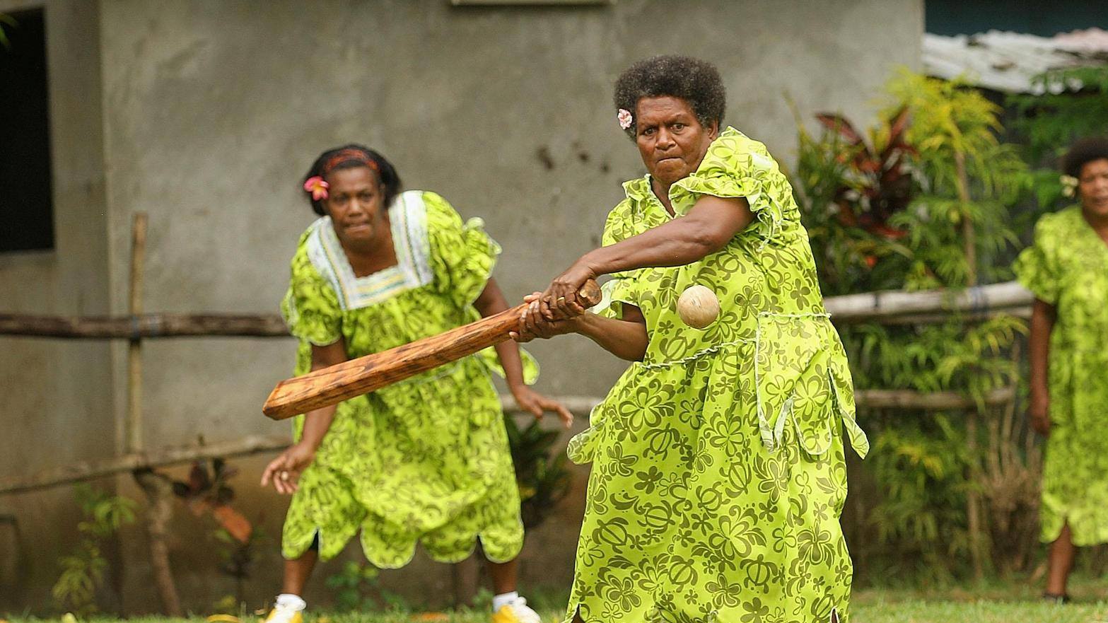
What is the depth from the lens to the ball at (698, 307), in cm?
705.9
